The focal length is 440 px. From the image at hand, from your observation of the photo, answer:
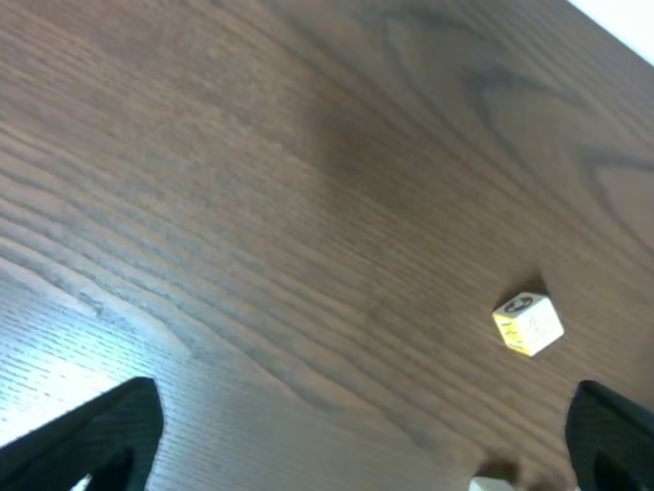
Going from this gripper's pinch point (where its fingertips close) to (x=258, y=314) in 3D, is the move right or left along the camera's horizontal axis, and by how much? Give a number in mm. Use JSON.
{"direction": "left", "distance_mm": 50}

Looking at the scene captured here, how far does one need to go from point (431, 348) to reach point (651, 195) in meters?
0.228

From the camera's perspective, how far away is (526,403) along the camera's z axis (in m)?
0.324

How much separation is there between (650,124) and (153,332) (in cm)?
40.7

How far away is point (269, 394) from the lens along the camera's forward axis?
289 mm

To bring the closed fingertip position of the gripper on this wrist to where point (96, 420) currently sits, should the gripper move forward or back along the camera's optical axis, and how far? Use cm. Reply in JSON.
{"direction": "back", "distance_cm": 1.8}

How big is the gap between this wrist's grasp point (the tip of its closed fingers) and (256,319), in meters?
0.199

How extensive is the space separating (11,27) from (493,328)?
355mm

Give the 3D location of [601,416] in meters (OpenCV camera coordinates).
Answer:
(0.051, 0.032, 0.078)

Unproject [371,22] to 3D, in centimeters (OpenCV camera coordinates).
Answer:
(3.0, -15.1, 29.8)

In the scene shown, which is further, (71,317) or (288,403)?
(288,403)

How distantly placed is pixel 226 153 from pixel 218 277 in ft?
0.255

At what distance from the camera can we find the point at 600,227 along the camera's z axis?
0.334 meters

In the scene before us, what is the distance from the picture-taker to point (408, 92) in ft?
0.995

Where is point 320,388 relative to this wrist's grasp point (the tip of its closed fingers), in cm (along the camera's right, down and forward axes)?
(-1.0, 6.1, 20.0)

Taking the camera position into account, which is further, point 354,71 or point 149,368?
point 354,71

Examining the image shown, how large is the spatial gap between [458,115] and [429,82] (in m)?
0.031

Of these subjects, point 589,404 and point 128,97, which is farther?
point 128,97

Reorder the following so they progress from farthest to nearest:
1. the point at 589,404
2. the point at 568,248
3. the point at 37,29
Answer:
the point at 568,248 → the point at 37,29 → the point at 589,404

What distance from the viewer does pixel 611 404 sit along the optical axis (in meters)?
0.076

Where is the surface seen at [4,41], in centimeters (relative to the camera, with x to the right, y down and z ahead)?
(-17.9, -11.4, 25.9)

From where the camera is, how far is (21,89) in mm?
261

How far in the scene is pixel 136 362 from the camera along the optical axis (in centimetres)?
27.4

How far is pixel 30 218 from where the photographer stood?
0.863 ft

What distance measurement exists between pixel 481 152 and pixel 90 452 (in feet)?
0.985

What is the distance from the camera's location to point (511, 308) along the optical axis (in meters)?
0.307

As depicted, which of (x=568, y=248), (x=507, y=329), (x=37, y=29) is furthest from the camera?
(x=568, y=248)
